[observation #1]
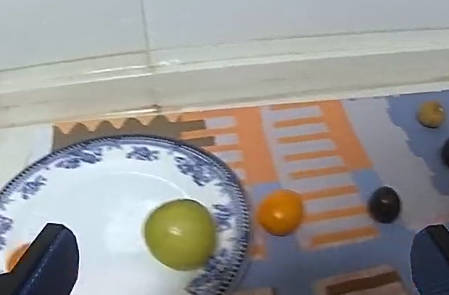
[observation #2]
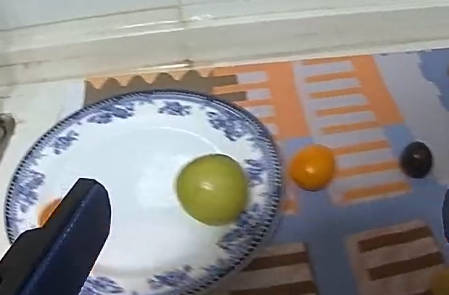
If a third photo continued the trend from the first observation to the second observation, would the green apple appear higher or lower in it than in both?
higher
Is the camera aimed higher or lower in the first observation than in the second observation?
higher
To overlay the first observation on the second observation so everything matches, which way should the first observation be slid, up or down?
up
